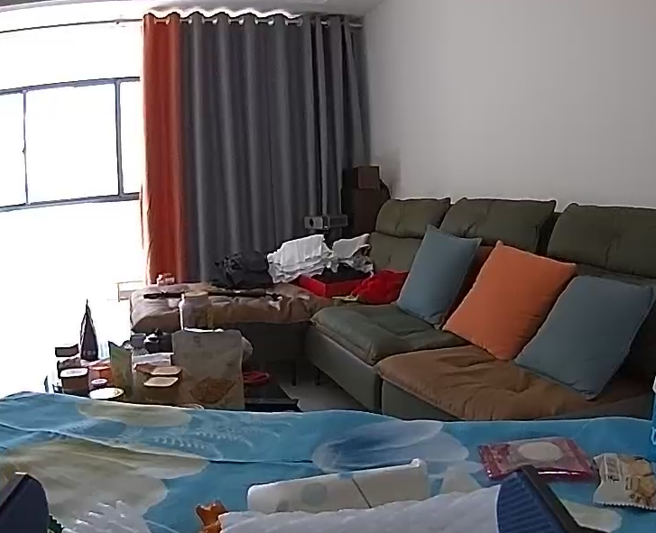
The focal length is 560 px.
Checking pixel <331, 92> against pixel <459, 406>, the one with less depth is pixel <459, 406>.
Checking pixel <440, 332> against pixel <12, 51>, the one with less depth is pixel <440, 332>.
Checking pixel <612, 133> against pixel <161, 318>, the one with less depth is pixel <612, 133>.
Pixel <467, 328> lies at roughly 1.97 m from the camera.
